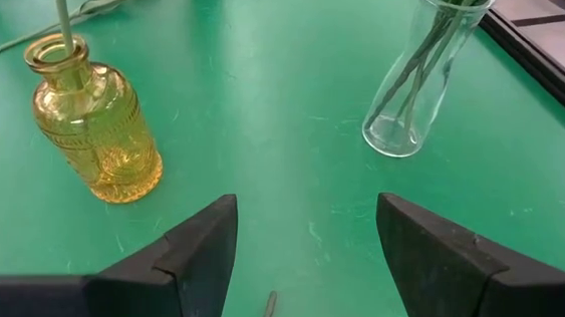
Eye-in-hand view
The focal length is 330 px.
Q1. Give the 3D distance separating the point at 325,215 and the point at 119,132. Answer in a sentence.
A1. The distance from the point at 325,215 to the point at 119,132 is 16.8 centimeters.

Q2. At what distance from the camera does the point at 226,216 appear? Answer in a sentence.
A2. In this image, the depth of the point at 226,216 is roughly 8.6 centimeters.

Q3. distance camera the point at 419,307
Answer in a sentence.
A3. The depth of the point at 419,307 is 8.2 centimeters.

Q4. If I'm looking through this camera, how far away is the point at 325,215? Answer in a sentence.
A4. The point at 325,215 sits 26.9 centimeters from the camera.

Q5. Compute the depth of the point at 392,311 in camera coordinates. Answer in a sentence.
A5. From the viewpoint of this photo, the point at 392,311 is 22.6 centimeters away.

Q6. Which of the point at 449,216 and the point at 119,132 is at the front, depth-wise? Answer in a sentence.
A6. In the comparison between the point at 449,216 and the point at 119,132, the closer to the camera is the point at 119,132.

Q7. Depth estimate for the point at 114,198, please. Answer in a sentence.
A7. The range from the camera to the point at 114,198 is 25.8 centimeters.

